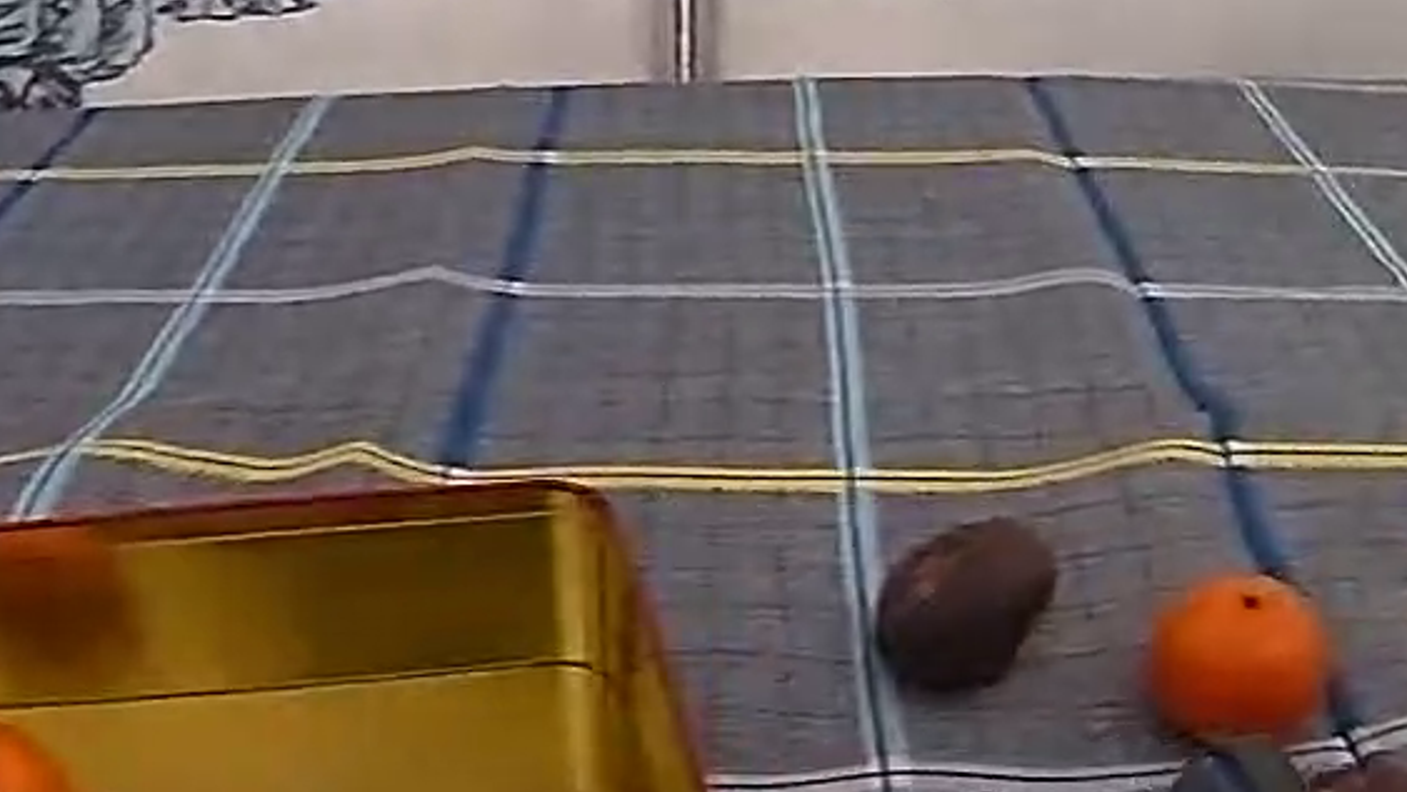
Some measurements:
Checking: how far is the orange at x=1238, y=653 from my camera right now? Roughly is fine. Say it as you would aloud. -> Eleven inches.
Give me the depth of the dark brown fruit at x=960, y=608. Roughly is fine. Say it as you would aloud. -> Twelve inches.
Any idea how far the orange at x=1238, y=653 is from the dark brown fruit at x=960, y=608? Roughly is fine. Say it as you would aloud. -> Two inches.
